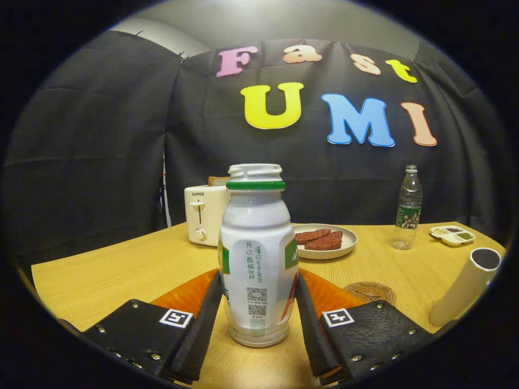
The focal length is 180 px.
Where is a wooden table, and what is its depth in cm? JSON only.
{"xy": [126, 270], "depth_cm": 22.8}
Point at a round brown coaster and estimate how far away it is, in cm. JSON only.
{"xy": [370, 292], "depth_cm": 16.4}
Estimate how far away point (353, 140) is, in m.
0.62
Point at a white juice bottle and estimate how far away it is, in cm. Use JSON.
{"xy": [257, 254], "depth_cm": 9.5}
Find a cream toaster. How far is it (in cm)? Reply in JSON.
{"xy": [204, 214], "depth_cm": 36.7}
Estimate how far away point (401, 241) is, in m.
0.28
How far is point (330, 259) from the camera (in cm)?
28.3
